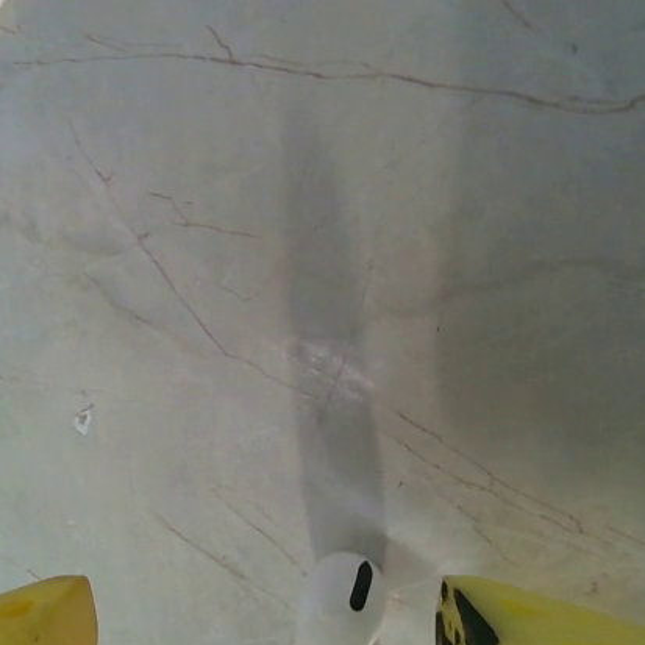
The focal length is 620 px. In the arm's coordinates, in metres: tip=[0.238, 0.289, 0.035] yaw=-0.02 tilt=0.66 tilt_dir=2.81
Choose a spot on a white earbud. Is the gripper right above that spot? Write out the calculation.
White earbud: at (344, 602)
Going straight down, the gripper lands at: (346, 537)
Offset right in the image ≈ 0.004 m
Offset up in the image ≈ -0.008 m
Image right, in the arm's axes = (cos(yaw), sin(yaw)) = (cos(-0.02), sin(-0.02)) = (1.000, -0.020)
Image up, in the arm's axes = (-sin(yaw), cos(yaw)) = (0.020, 1.000)
Move = offset right * image right + offset up * image up = 0.004 * (1.000, -0.020) + (-0.008) * (0.020, 1.000) = (0.004, -0.008) m
Target = tip + move = (0.238, 0.289) + (0.004, -0.008) = (0.242, 0.281) m
Length of the move = sqrt(0.004^2 + (-0.008)^2) = 0.009 m
Lined up (within 0.02 m)? 0.009 < 0.02, so yes
